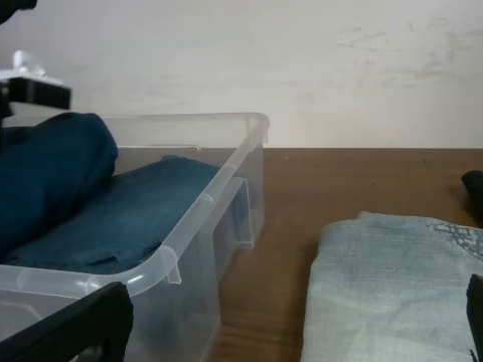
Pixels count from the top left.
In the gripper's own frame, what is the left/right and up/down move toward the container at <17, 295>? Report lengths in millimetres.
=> Left: 164 mm, then down: 75 mm
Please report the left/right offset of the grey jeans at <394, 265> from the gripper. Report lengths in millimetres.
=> Right: 90 mm
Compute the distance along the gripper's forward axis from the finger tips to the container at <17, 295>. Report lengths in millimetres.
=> Approximately 77 mm
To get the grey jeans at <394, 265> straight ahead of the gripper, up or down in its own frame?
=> Down
